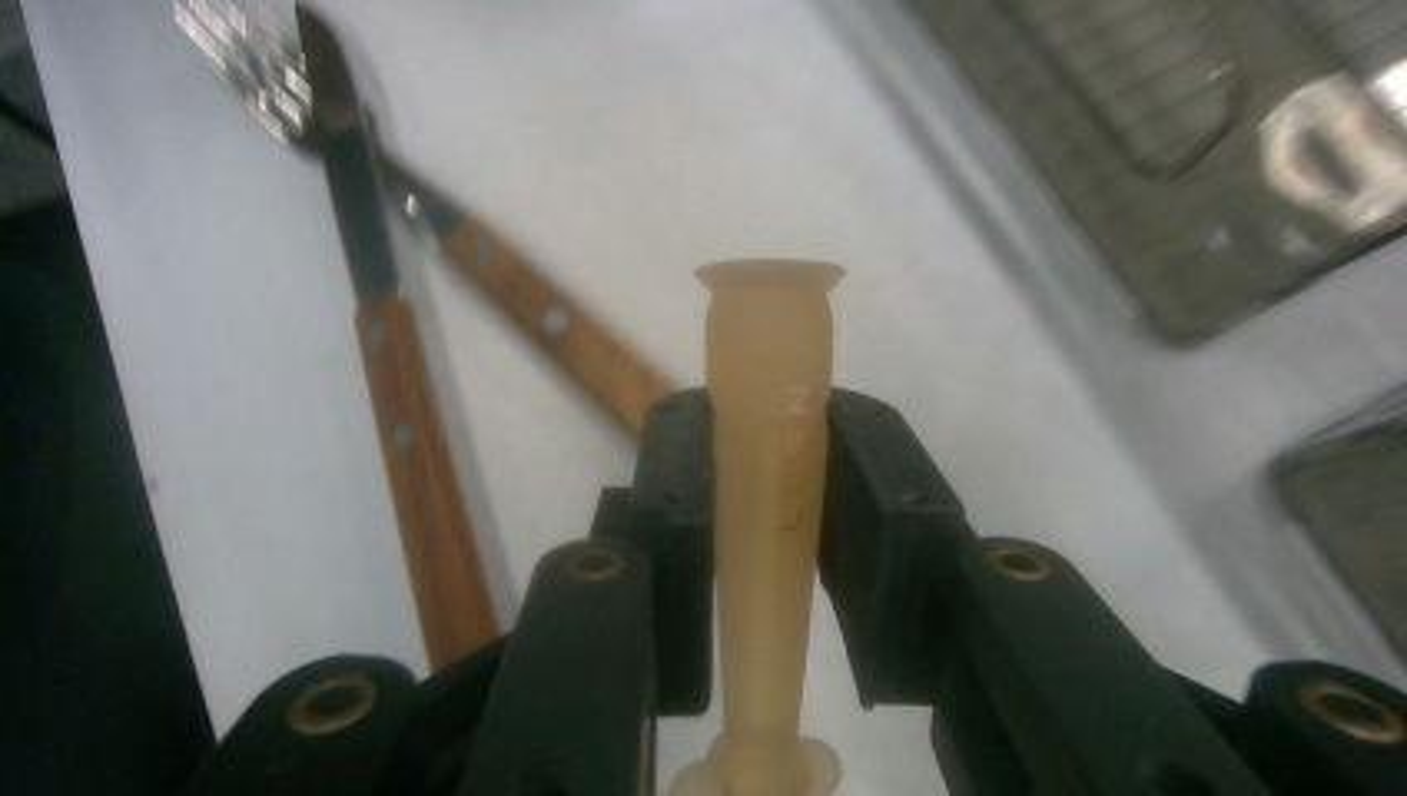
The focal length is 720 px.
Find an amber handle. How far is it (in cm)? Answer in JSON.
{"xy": [456, 621], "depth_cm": 15.6}
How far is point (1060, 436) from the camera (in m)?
0.176
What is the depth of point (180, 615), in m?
0.178
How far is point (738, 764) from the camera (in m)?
0.082
